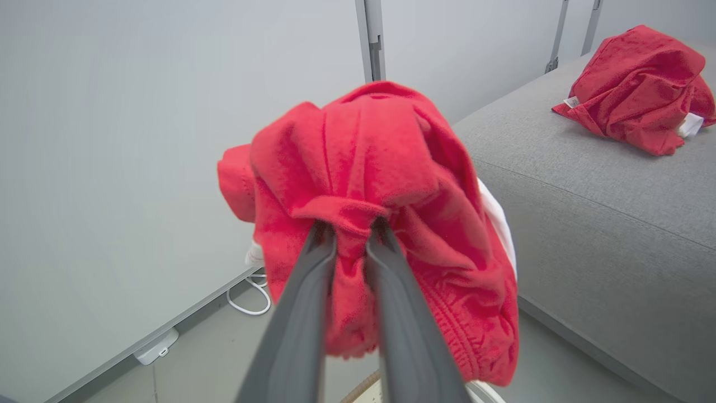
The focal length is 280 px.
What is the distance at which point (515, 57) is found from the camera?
3.664 feet

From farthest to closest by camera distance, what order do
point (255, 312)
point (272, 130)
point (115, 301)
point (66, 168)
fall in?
point (255, 312) → point (115, 301) → point (66, 168) → point (272, 130)

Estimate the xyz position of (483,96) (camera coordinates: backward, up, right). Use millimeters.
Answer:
(-1088, 382, 496)

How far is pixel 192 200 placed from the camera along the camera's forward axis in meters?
0.550

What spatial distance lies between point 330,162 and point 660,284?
43.3cm

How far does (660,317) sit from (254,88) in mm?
713

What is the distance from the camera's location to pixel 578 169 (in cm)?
38.3

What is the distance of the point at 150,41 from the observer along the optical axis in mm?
416

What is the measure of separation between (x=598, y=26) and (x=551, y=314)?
1.426 m

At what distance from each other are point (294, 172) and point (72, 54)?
50.6 centimetres

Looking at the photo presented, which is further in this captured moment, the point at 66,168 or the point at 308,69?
the point at 308,69

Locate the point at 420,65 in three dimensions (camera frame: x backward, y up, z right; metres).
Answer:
(-0.811, 0.376, 0.184)

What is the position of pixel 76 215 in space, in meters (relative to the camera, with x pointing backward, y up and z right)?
(-0.437, -0.039, -0.472)

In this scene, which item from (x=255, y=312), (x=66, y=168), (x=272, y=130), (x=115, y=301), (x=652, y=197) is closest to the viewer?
(x=272, y=130)

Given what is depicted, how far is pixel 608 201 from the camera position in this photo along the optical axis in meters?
0.342

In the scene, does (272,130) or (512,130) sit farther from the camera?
(512,130)

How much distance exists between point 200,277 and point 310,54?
0.559m

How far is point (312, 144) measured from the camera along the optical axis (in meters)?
0.092

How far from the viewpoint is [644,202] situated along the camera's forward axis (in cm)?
32.1

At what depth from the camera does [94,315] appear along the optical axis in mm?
506

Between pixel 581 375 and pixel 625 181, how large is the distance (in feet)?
1.192

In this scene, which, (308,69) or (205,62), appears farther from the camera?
(308,69)

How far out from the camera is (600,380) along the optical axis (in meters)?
0.451
